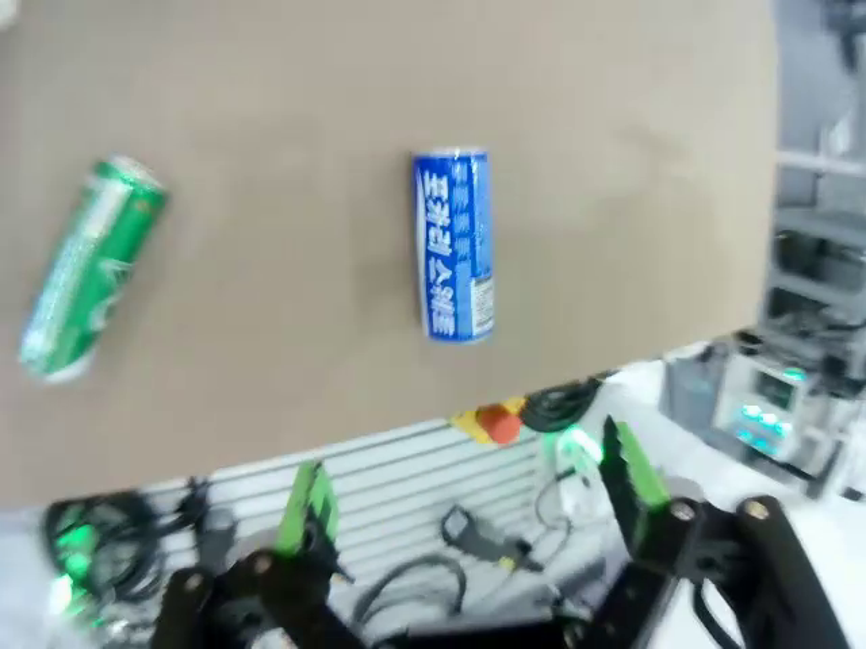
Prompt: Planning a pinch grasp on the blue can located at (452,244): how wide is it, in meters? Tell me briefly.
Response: For the blue can located at (452,244), the width is 0.051m.

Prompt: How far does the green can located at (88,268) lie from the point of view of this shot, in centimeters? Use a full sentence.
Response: The camera sees the green can located at (88,268) at a depth of 22.2cm.

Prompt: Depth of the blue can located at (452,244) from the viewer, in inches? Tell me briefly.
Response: The depth of the blue can located at (452,244) is 12.5in.

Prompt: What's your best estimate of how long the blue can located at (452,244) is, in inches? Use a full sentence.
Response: End to end, the blue can located at (452,244) spans about 5.1in.

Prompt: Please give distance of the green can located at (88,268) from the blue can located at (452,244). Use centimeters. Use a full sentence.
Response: Taking depth into account, the green can located at (88,268) and the blue can located at (452,244) are 22.5cm apart.

